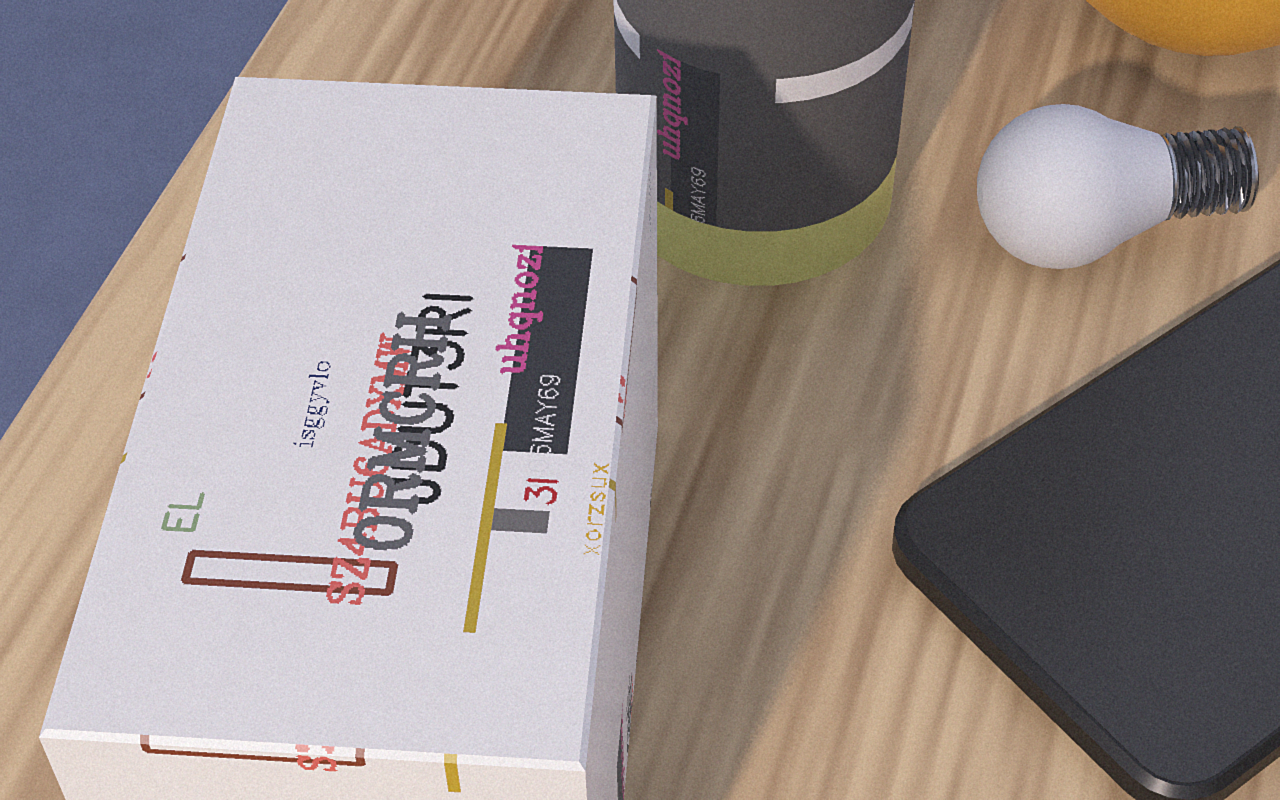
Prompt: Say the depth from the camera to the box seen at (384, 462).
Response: 28.0 centimeters.

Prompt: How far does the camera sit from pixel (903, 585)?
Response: 36.7 centimeters.

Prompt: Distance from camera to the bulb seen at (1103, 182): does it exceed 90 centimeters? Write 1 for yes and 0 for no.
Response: 0

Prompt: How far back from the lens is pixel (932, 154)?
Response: 43.6 centimeters.

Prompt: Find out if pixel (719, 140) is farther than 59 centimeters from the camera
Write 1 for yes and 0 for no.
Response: 0

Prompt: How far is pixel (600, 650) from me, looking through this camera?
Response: 26.6 centimeters.

